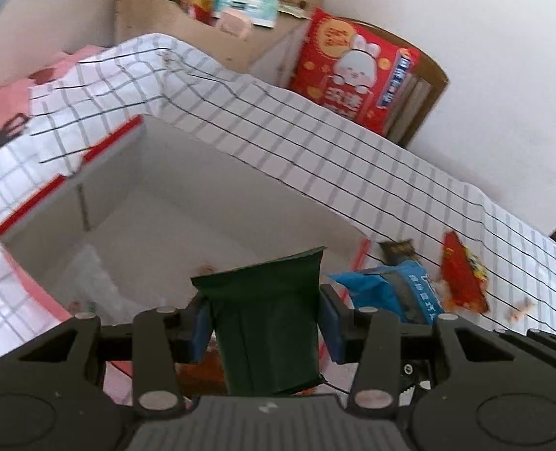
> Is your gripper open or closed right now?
It's partly open, with a dark green packet between its fingers.
> How far off is the dark green snack packet at <271, 320> from whoever took this picture (cm)? Just the number.
13.7
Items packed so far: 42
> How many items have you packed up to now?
I've packed 42 items so far.
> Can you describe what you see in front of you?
I see my black gripper with a dark green packet at a table with a checked cloth, where a large open box with red edges sits near some other items, including a blue one and a red one.
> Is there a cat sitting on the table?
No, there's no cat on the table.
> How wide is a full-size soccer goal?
A full-size soccer goal is 7.32 metres wide.
